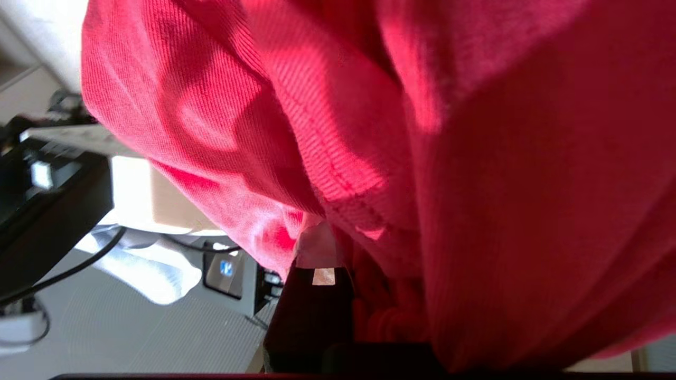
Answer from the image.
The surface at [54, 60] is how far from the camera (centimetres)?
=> Maybe 127.6 centimetres.
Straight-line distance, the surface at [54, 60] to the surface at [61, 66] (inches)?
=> Roughly 1.4 inches in a straight line.
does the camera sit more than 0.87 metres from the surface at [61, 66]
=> Yes.
